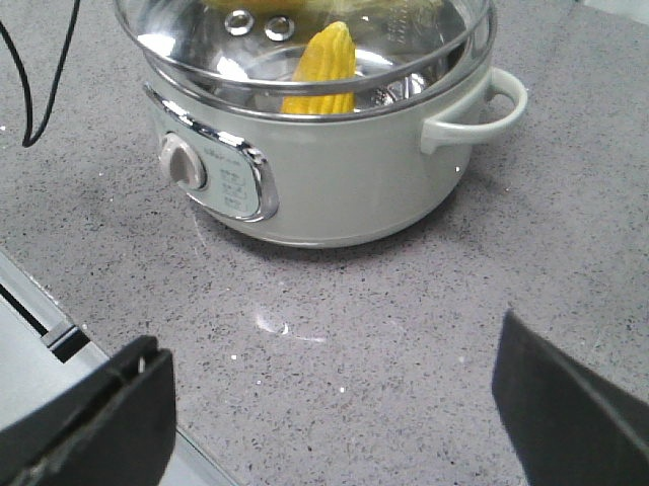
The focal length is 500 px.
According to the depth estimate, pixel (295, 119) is 27.0 cm from the camera.
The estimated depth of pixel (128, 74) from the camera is 53.3 cm.
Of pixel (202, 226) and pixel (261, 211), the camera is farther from pixel (202, 226).
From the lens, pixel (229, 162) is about 29.7 cm away.
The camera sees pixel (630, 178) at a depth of 42.4 cm.
